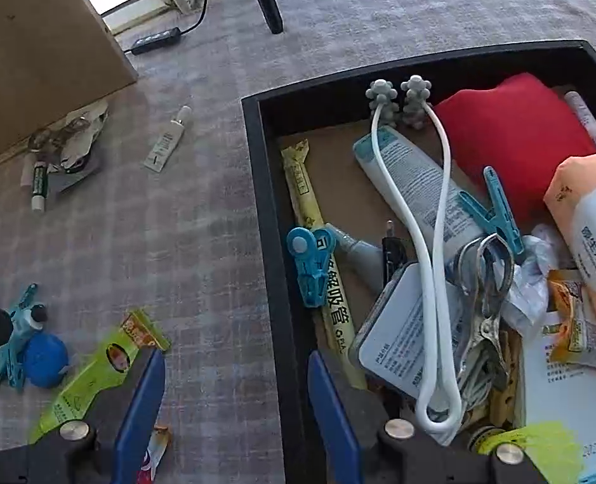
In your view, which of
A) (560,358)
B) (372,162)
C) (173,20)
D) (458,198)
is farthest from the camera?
(173,20)

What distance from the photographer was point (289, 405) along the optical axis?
0.20 m

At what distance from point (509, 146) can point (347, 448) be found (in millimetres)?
228

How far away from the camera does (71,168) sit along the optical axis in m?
0.36

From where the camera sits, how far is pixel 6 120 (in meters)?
0.39

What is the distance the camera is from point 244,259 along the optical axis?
11.30 inches

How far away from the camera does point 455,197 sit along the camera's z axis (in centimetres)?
23.8

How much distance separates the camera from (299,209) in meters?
0.28

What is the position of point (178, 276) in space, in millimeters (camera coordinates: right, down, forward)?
(-93, 27, 294)

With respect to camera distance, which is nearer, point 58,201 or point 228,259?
point 228,259

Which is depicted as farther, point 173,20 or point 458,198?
point 173,20

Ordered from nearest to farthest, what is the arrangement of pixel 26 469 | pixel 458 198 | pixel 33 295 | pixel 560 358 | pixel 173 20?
pixel 26 469, pixel 560 358, pixel 458 198, pixel 33 295, pixel 173 20

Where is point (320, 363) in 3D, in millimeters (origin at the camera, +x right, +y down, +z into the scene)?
(7, 34, 106)

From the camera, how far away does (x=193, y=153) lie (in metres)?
0.34

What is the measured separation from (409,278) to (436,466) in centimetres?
15.0

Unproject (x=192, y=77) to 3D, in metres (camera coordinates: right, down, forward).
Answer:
(-0.107, -0.176, 0.379)

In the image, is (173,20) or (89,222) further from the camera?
(173,20)

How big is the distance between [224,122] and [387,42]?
18.0 centimetres

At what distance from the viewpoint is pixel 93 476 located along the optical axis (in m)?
0.06

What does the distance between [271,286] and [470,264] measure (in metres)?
0.11

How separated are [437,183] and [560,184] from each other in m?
0.09

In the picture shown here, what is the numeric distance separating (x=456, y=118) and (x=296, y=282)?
0.16 meters

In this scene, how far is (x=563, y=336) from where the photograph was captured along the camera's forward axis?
0.18 metres
